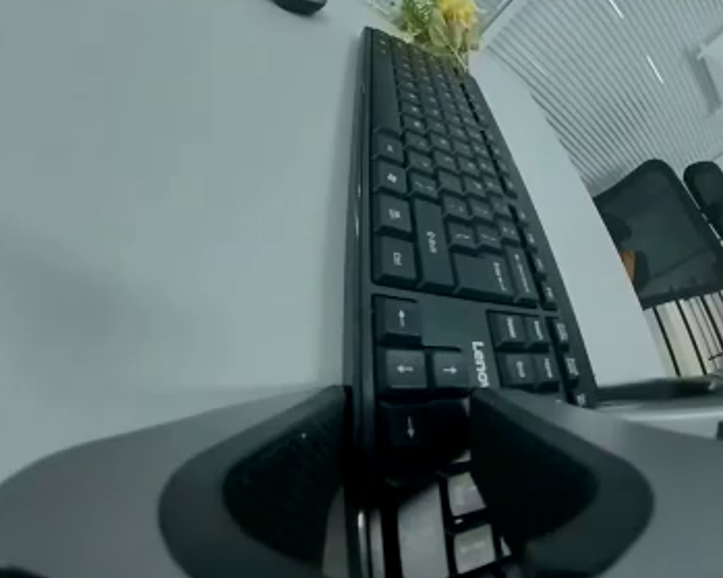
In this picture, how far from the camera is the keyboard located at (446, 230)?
about 130 millimeters

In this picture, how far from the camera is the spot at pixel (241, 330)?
about 108 millimeters

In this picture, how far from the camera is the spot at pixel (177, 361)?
about 94 millimeters

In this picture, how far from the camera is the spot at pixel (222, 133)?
about 137 millimeters

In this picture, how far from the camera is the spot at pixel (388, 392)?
about 104 millimeters

